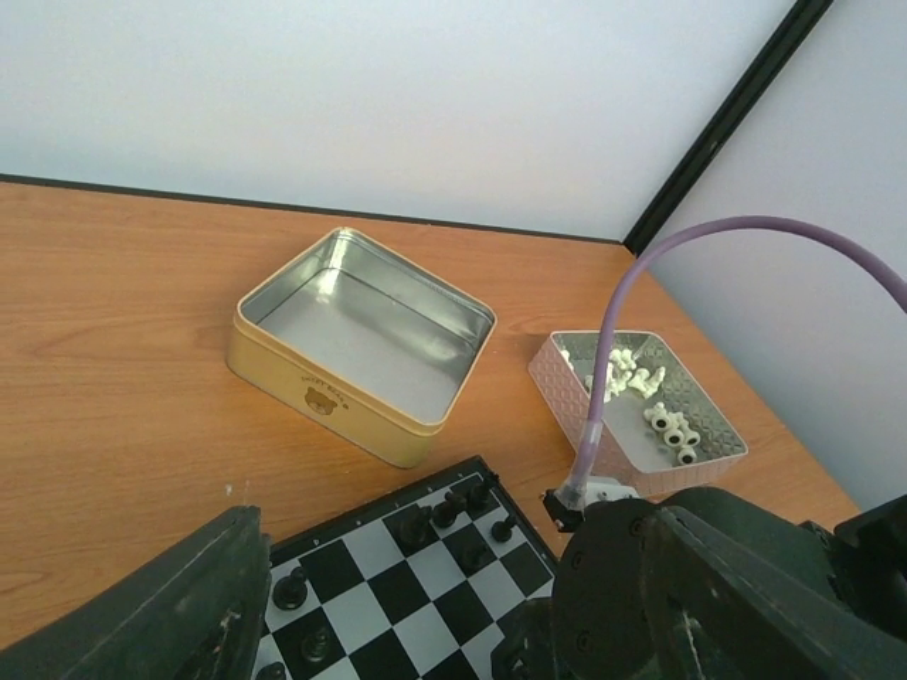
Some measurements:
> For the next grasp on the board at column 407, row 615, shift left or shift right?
Hmm, left.
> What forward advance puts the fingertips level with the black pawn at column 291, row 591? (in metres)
About 0.152 metres, forward only.
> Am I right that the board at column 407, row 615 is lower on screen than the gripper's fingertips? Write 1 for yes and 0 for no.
1.
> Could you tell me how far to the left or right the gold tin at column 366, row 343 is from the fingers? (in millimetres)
Looks like 84 millimetres left.
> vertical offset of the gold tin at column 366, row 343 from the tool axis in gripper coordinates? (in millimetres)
You'd move 148 millimetres down.
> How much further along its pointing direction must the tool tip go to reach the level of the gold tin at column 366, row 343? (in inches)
15.8 inches or so.
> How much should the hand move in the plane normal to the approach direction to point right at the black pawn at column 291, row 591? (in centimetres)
Go 9.3 centimetres left and 18.8 centimetres down.
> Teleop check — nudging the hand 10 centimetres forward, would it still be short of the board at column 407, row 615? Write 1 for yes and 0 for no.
1
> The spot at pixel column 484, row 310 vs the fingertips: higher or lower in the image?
The spot at pixel column 484, row 310 is higher in the image.
